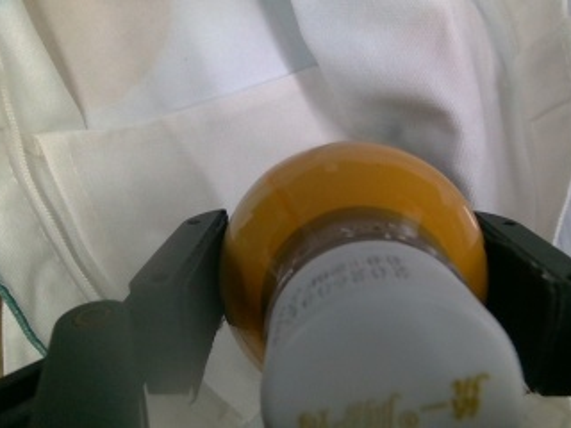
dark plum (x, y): Dark plum not visible
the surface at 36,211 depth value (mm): 156
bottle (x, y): 354,268
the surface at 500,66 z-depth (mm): 144
